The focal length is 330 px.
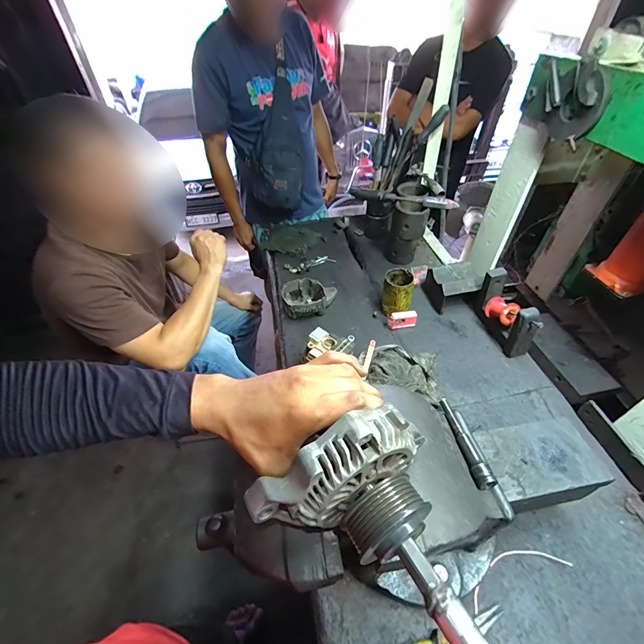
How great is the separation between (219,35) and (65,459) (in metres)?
1.797

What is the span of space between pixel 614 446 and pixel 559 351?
17.71 inches

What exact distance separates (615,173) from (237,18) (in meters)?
1.178

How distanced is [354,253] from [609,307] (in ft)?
3.377

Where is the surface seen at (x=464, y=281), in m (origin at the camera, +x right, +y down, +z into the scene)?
(0.374, -0.107, 0.866)

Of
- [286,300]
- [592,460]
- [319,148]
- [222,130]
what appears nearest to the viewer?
[592,460]

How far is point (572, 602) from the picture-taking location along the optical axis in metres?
0.488

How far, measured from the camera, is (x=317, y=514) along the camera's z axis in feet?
0.834

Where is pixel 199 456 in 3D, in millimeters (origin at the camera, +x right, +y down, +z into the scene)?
(-552, 605, 1490)

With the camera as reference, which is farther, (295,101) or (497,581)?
(295,101)

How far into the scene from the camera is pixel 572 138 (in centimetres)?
71.5

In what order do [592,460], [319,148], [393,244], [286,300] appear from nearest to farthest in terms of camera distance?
[592,460]
[286,300]
[393,244]
[319,148]

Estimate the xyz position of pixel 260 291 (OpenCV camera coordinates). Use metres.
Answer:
(-0.437, -0.221, 2.360)

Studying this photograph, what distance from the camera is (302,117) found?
1.110 metres

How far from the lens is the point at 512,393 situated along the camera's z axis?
0.737m

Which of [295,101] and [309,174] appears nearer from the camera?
[295,101]

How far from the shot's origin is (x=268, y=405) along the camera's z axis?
0.906ft

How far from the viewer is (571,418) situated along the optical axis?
2.263 feet

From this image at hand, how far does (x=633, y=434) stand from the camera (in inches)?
27.59

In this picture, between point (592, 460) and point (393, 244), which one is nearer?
point (592, 460)

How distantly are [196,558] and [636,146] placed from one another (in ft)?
5.675

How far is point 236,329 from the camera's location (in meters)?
1.367

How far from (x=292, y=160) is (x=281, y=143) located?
86 millimetres
